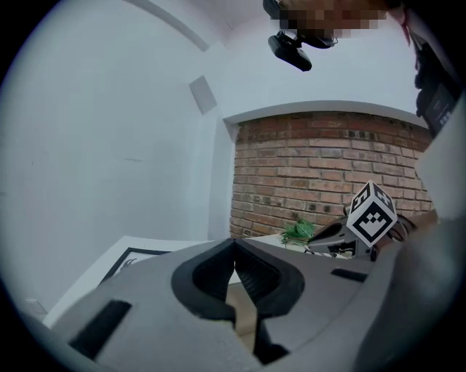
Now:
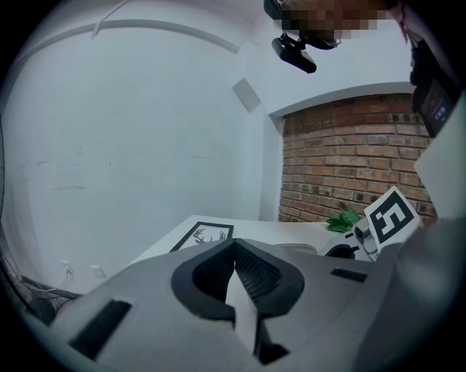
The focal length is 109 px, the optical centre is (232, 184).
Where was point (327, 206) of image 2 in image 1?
[279, 217]
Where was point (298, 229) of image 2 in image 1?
hidden
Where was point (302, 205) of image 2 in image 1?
[254, 216]
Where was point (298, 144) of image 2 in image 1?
[250, 154]
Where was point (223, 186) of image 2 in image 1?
[164, 197]
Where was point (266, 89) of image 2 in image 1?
[225, 92]
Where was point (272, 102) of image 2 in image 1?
[229, 106]
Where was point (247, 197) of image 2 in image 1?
[194, 209]
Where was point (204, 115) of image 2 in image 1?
[149, 110]
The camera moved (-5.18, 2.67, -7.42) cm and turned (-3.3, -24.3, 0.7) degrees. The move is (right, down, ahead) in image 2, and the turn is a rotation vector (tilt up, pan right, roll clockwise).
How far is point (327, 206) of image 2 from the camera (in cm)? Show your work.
Match in image 1: (279, 217)
Lens distortion: too large to triangulate
Estimated depth ≈ 51.2 cm
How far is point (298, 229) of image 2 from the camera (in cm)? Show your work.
Match in image 1: hidden, so can't triangulate
Estimated depth ≈ 40.2 cm
